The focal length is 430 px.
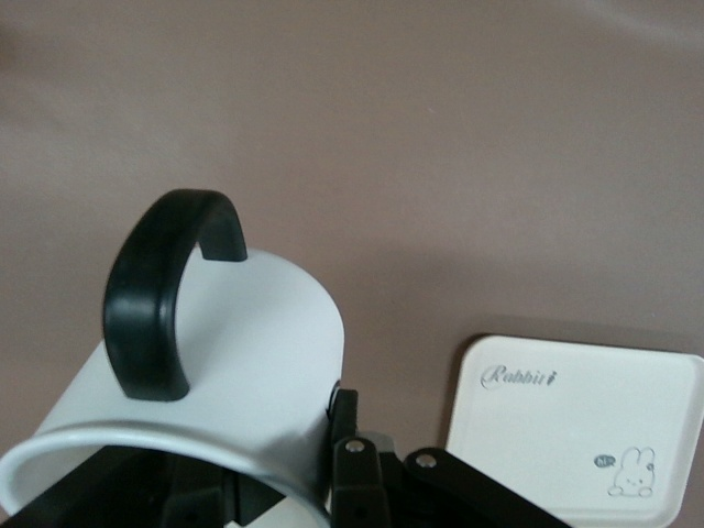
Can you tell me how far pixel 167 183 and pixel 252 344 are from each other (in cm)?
30.9

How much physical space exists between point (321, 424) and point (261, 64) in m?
0.348

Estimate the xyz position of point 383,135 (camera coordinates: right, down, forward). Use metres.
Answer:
(0.027, -0.126, 0.406)

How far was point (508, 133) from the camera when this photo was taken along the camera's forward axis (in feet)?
1.387

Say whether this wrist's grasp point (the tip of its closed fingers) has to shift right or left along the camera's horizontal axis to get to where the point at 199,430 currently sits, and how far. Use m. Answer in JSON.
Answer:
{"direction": "left", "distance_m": 0.027}

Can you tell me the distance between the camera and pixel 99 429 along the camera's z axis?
0.098 meters

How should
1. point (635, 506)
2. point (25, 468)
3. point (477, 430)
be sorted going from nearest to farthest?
point (25, 468)
point (477, 430)
point (635, 506)

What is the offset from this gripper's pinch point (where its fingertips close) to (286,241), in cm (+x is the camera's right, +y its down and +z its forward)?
(-5.5, -8.8, 24.2)

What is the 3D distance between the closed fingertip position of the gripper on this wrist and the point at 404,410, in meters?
0.304

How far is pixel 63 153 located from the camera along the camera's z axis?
0.369 meters

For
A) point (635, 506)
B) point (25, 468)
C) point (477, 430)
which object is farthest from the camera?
point (635, 506)

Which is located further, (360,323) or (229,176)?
(360,323)

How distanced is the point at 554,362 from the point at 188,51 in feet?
1.562

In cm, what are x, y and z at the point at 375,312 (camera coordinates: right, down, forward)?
(2.0, 4.5, 42.9)

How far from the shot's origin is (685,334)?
1.594 ft

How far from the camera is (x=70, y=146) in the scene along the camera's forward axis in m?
0.369

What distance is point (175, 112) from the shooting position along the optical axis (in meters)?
0.377

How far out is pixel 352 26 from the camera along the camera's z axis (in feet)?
1.272

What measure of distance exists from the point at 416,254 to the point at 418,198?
0.055 m

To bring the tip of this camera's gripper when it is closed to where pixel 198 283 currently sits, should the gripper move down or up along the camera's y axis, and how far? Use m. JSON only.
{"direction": "up", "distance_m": 0.057}

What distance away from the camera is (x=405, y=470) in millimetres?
110

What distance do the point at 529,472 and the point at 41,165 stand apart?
1.903 ft

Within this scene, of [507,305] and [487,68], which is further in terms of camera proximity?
[507,305]

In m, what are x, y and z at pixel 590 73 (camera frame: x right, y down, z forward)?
(0.236, -0.196, 0.425)

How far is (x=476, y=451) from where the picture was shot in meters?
0.463

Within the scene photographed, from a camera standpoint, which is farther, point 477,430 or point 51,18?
point 477,430

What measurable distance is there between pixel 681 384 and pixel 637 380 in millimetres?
60
